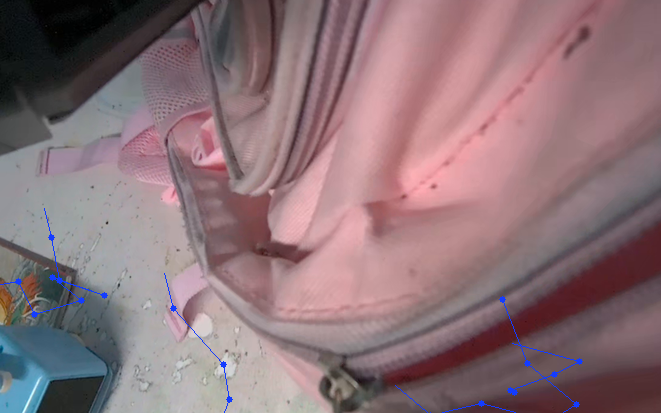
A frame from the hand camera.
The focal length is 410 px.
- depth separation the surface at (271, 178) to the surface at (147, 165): 232 mm
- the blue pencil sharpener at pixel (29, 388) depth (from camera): 259 mm
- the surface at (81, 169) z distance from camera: 390 mm
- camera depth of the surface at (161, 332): 310 mm
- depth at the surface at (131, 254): 341 mm
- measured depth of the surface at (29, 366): 264 mm
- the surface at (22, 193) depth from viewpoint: 414 mm
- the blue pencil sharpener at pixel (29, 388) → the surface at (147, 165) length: 174 mm
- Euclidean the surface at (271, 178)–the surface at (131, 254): 269 mm
